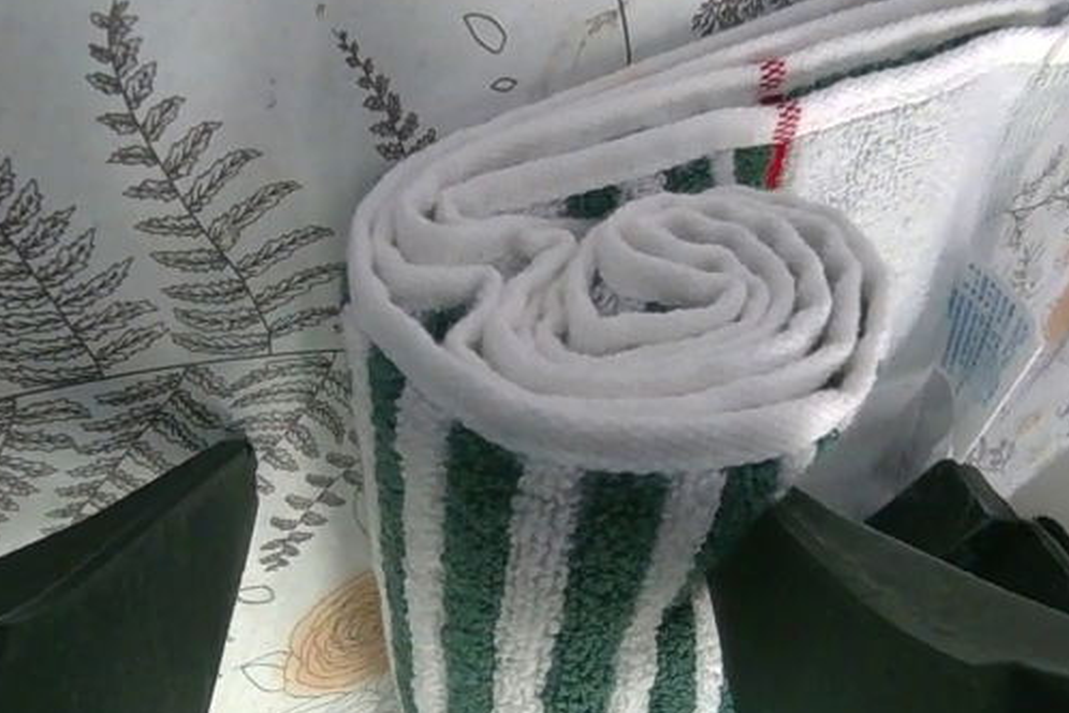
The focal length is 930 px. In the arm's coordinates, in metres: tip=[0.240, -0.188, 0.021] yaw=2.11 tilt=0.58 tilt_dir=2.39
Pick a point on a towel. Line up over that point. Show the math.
Towel: at (625, 321)
Going straight down, the gripper lands at: (471, 461)
Error right in the image ≈ 0.012 m
Error up in the image ≈ 0.037 m
Image right, in the arm's axes = (cos(yaw), sin(yaw)) = (cos(2.11), sin(2.11)) = (-0.513, 0.858)
Image up, in the arm's axes = (-sin(yaw), cos(yaw)) = (-0.858, -0.513)
Move = error right × image right + error up × image up = 0.012 × (-0.513, 0.858) + 0.037 × (-0.858, -0.513) = (-0.038, -0.009) m
Target = tip + move = (0.240, -0.188) + (-0.038, -0.009) = (0.202, -0.197) m
Length of the move = √((-0.038)² + (-0.009)²) = 0.039 m
Lined up before the move (within 0.02 m)? 0.039 ≥ 0.02, so no
